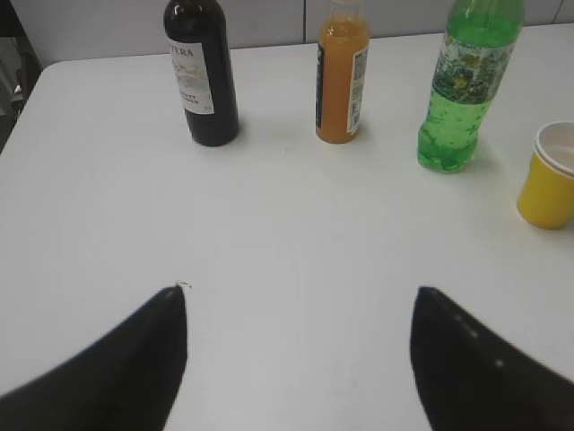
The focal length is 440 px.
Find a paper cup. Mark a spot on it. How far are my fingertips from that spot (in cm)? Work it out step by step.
Where the fingertips would meet: at (298, 321), depth ≈ 12.0 cm
Paper cup: at (550, 176), depth ≈ 37.3 cm
Ahead = object depth - fingertip depth = 37.3 - 12.0 = 25.3 cm
Right of the fingertips ≈ 21.6 cm
Down from the fingertips ≈ -5.4 cm
Distance = sqrt(ahead^2 + right^2 + down^2) = sqrt(25.3^2 + 21.6^2 + (-5.4)^2) = 33.7 cm
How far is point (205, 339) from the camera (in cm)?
35.4
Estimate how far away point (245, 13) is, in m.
0.63
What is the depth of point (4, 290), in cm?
38.4
